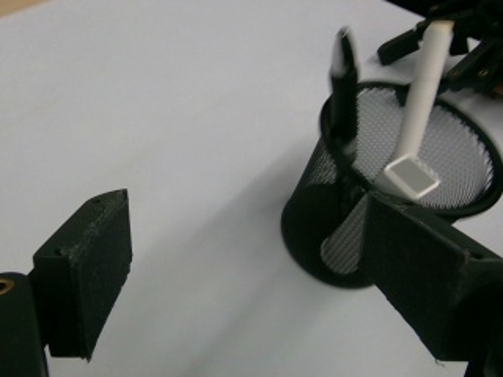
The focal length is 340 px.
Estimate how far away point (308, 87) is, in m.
0.34
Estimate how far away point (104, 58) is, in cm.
34.1
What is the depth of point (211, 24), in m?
0.40
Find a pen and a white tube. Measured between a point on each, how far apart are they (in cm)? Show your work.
Pen: pixel (345, 110), depth ~ 15.5 cm
White tube: pixel (437, 35), depth ~ 17.3 cm
Difference across the image ~ 7.0 cm
Depth difference = 17.3 - 15.5 = 1.8 cm
Distance = sqrt(difference across the image**2 + depth difference**2) = sqrt(7.0**2 + 1.8**2) = 7.2 cm
